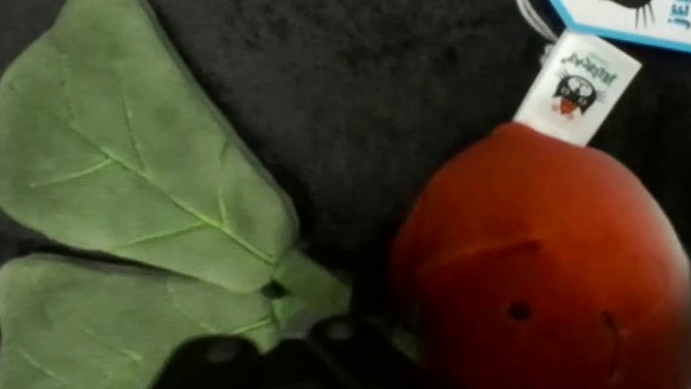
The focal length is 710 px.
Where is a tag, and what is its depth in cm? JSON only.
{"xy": [588, 71], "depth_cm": 17.5}
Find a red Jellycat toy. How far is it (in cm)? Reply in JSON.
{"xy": [540, 271], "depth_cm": 13.3}
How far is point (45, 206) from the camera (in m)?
0.17
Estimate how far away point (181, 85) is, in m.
0.17
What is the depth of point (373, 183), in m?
0.19
